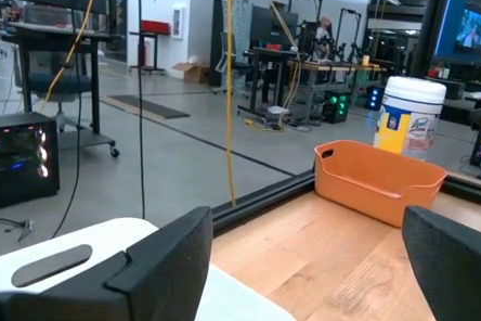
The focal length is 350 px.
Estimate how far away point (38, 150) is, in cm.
203.1
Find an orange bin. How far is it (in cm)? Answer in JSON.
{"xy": [349, 162], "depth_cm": 69.6}
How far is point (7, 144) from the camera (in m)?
1.885
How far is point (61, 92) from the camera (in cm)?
262.8
